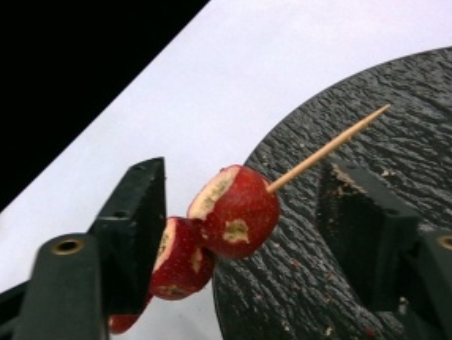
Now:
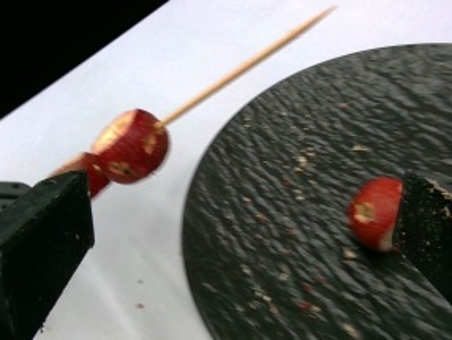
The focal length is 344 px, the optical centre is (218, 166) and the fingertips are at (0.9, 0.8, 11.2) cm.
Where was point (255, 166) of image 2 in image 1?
[280, 207]
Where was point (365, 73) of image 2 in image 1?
[381, 89]
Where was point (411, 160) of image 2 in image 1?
[449, 180]
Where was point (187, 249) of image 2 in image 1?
[221, 309]
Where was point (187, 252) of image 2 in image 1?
[221, 313]
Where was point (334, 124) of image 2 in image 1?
[356, 149]
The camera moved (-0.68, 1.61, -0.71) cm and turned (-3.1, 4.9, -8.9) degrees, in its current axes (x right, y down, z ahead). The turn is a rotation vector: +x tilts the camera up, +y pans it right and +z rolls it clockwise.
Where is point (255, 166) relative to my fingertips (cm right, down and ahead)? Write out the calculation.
Same point in image 1: (280, 207)
Lens distortion: small
Corrected for the turn = (280, 207) rotated by (3.1, -4.9, 8.9) degrees = (244, 195)
Shift in y = 195 - 166 = 29 px
Pixels from centre = 195 - 166 = 29 px
Depth = (focal length * move down - pixels from centre * move ahead) / shift = (344 * 1.61 - 29 * (-0.71)) / 29 = (553.84 - (-20.59)) / 29 = 574.43 / 29 = 19.8 cm
Right of the camera = (x - centre x) * depth / focal length = (255 - 218) * 19.8 / 344 = 2.1 cm
Down from the camera = (y - centre y) * depth / focal length = (166 - 166) * 19.8 / 344 = 0.0 cm
From the fingertips = (right, down, depth) - fingertips = (2.1, 0.0, 19.8) - (0.9, 0.8, 11.2) = (1.2, -0.8, 8.6) cm
Between the fingers? no
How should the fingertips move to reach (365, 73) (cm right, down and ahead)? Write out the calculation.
Same point in image 1: (381, 89)
Lens distortion: small
Corrected for the turn = (381, 89) rotated by (3.1, -4.9, 8.9) degrees = (359, 96)
Shift in y = 96 - 73 = 23 px
Pixels from centre = 96 - 166 = -70 px
Depth = (focal length * move down - pixels from centre * move ahead) / shift = (344 * 1.61 - (-70) * (-0.71)) / 23 = (553.84 - 49.7) / 23 = 504.14 / 23 = 21.9 cm
Right of the camera: about 9.5 cm
Down from the camera: about -6.0 cm
From the fingertips = (right, down, depth) - fingertips = (9.5, -6.0, 21.9) - (0.9, 0.8, 11.2) = (8.6, -6.8, 10.7) cm
Between the fingers? no
